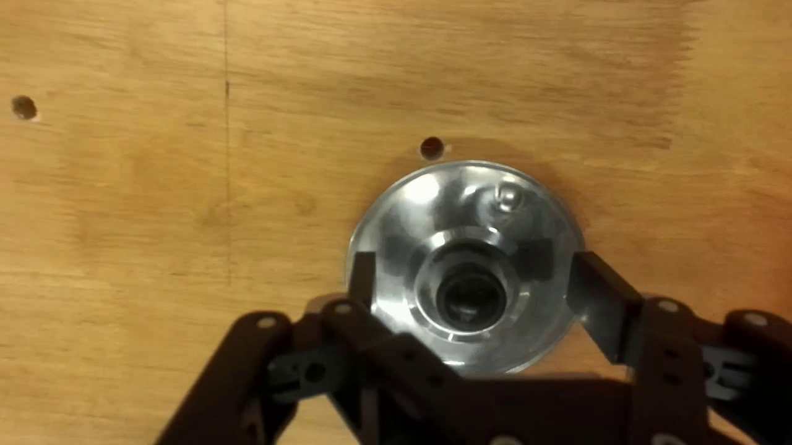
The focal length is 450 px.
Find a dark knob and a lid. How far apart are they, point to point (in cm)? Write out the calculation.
Dark knob: at (472, 300), depth ≈ 17.8 cm
Lid: at (421, 204), depth ≈ 18.1 cm
Gap in the image plane ≈ 4.3 cm
Depth gap = 18.1 - 17.8 = 0.3 cm
Distance = sqrt(gap in the image plane^2 + depth gap^2) = sqrt(4.3^2 + 0.3^2) = 4.3 cm
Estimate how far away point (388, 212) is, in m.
0.183
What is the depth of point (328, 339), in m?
0.114
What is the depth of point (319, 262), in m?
0.193
